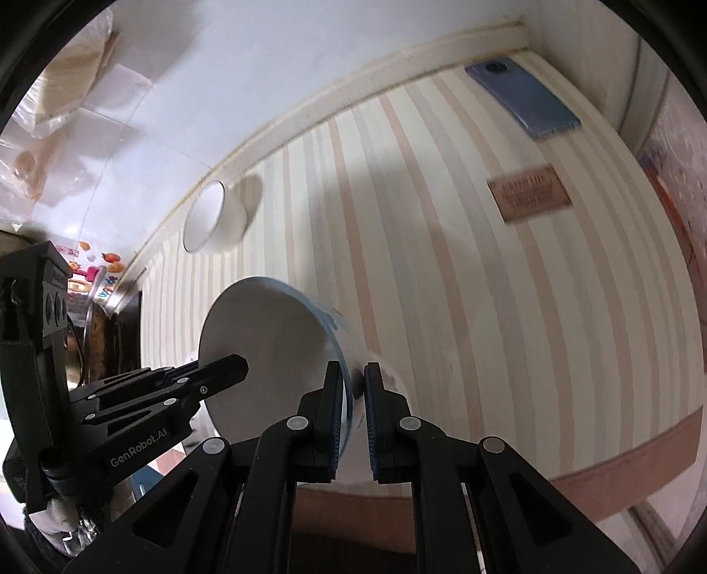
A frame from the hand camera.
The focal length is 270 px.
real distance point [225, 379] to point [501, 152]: 31 cm
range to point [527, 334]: 18 cm
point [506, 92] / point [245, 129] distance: 37 cm
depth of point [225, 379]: 14 cm
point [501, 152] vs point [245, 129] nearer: point [501, 152]
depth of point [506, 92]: 21 cm
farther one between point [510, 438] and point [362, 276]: point [362, 276]
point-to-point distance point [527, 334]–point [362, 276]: 16 cm
